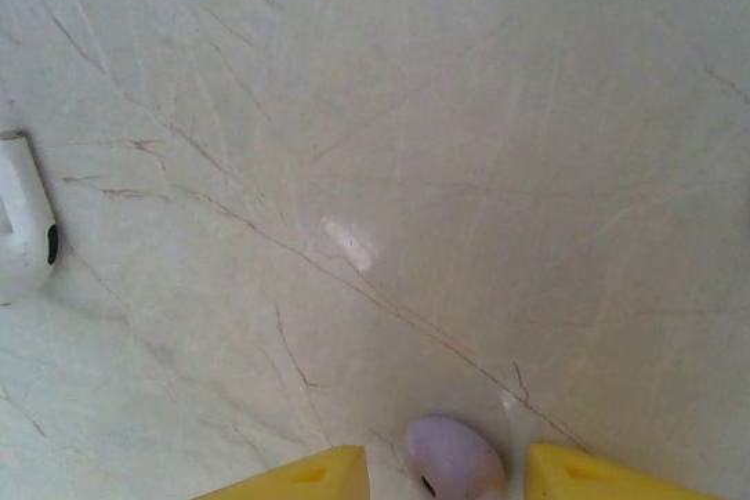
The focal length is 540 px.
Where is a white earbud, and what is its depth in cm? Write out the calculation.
Pixel: (25, 232)
Edges: (29, 145), (29, 293)
Size in the image = 293 - 145 = 148 px
True size ~ 2.7 cm
Depth = focal length * true size / size in the image = 540 * 2.7 / 148 = 9.9 cm
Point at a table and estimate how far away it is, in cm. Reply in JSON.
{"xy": [553, 144], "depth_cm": 7.2}
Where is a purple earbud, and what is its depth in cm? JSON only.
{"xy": [455, 464], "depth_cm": 8.8}
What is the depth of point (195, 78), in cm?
8.2
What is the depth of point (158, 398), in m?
0.11
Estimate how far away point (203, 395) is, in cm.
10.7
